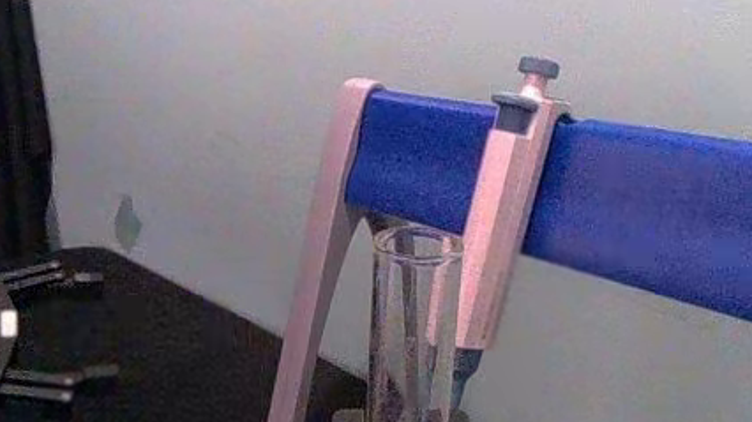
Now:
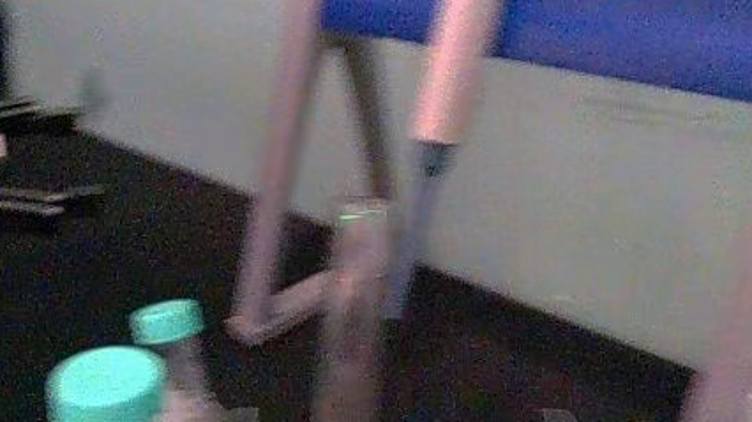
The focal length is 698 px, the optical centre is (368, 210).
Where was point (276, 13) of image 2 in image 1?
[307, 159]
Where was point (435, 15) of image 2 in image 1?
[464, 203]
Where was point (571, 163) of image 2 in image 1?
[610, 337]
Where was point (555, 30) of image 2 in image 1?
[591, 235]
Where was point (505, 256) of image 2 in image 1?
out of view
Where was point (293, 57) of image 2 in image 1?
[320, 231]
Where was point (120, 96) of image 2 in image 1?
[153, 224]
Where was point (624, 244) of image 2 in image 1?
out of view
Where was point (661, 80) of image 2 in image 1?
[707, 301]
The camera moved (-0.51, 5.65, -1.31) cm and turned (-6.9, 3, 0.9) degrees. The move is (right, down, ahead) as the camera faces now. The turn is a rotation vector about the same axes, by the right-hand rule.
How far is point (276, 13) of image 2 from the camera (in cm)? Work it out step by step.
Match in image 1: (307, 159)
Lens distortion: small
Without the rotation = (307, 159) rotated by (6.9, -3, -0.9) degrees = (267, 74)
Disparity in y = 74 - 13 = 61 px
Pixels from centre = 74 - 210 = -136 px
Depth = (focal length · move down - pixels from centre · move ahead) / disparity = (698 · 5.65 - (-136) · (-1.31)) / 61 = (3943.7 - 178.16) / 61 = 3765.54 / 61 = 61.7 cm
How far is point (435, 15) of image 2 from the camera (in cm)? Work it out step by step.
Match in image 1: (464, 203)
Lens distortion: small
Without the rotation = (464, 203) rotated by (6.9, -3, -0.9) degrees = (427, 117)
Disparity in y = 117 - 15 = 102 px
Pixels from centre = 117 - 210 = -93 px
Depth = (focal length · move down - pixels from centre · move ahead) / disparity = (698 · 5.65 - (-93) · (-1.31)) / 102 = (3943.7 - 121.83) / 102 = 3821.87 / 102 = 37.5 cm
